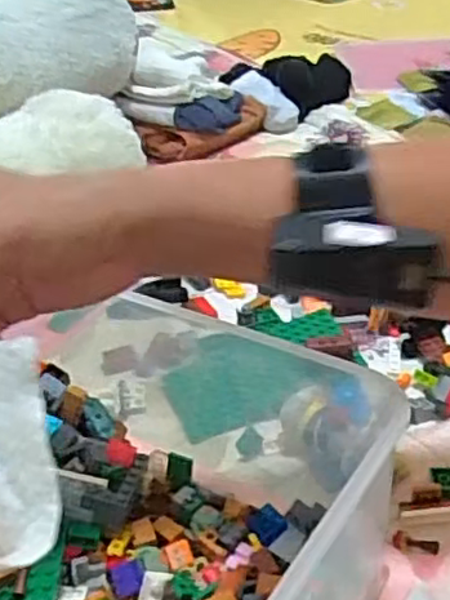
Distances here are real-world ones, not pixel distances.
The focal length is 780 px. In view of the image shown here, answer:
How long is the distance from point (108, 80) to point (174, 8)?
2.136 ft

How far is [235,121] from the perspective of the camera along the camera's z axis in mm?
875

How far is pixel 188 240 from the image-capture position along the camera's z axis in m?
0.352

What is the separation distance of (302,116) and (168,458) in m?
0.571

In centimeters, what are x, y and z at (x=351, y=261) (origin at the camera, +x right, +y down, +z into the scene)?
(5.1, -1.6, 31.2)

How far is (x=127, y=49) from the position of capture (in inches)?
32.93

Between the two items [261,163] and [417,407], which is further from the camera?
[417,407]

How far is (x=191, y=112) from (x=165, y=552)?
1.792 ft

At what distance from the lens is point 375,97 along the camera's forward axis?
98.9 cm

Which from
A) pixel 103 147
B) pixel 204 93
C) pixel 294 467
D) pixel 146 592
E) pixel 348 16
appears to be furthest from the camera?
pixel 348 16

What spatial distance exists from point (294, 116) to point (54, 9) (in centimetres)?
29.3

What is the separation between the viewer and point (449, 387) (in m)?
0.493

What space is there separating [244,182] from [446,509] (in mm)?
218

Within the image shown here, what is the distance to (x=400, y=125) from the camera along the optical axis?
3.047 ft

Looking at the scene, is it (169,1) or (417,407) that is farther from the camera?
(169,1)

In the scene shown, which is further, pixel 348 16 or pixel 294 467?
pixel 348 16

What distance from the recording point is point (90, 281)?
0.369 meters

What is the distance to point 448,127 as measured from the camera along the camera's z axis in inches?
34.97

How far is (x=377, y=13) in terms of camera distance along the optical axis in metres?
1.361

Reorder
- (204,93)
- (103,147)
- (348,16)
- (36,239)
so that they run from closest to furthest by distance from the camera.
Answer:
(36,239), (103,147), (204,93), (348,16)

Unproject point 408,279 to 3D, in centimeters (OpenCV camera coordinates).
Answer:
(7.5, -0.8, 31.6)

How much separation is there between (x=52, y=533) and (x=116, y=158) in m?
0.566

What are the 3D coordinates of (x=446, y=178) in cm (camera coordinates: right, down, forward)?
(9.8, -5.4, 34.0)
